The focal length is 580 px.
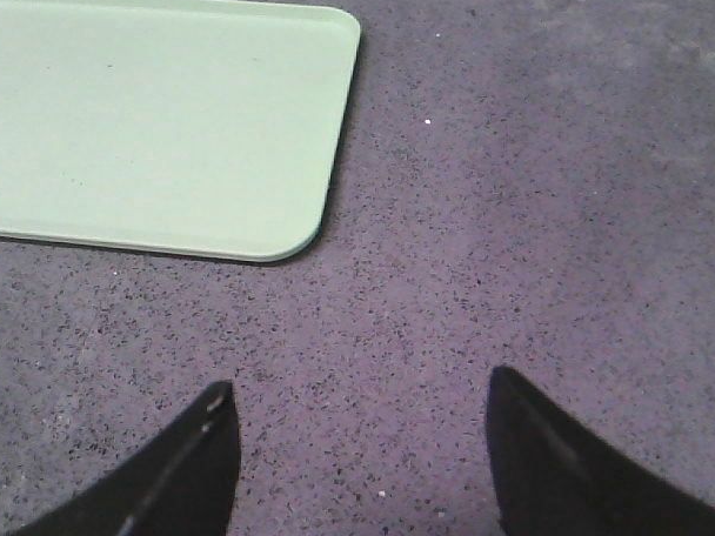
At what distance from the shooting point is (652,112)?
428 mm

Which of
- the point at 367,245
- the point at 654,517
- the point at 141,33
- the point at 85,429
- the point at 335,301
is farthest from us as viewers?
the point at 141,33

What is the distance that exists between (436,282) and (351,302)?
0.052 m

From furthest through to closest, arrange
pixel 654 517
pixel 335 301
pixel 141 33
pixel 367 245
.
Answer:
1. pixel 141 33
2. pixel 367 245
3. pixel 335 301
4. pixel 654 517

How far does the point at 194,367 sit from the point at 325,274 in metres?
0.090

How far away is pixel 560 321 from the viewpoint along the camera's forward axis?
32.4cm

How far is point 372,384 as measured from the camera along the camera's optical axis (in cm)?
30.2

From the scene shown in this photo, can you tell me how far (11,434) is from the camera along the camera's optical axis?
11.36 inches

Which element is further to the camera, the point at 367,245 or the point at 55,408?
the point at 367,245

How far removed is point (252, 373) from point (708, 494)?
8.87 inches

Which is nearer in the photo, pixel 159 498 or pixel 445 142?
pixel 159 498

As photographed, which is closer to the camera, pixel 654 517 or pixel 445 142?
pixel 654 517

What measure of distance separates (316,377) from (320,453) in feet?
0.129

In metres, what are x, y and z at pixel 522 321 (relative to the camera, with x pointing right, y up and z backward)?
(0.092, -0.030, -0.324)

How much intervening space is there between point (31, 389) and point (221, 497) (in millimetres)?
252

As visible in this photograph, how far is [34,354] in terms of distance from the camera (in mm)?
314

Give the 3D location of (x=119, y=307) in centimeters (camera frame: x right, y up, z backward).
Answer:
(-13.6, -2.2, -33.2)

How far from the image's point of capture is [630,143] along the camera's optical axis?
0.408 metres

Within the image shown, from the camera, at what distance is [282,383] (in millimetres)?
303

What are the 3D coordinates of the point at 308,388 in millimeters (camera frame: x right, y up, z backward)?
(-25, -62, -301)

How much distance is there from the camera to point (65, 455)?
0.927 ft

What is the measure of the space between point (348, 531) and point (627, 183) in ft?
0.920

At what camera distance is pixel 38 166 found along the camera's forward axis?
15.57 inches
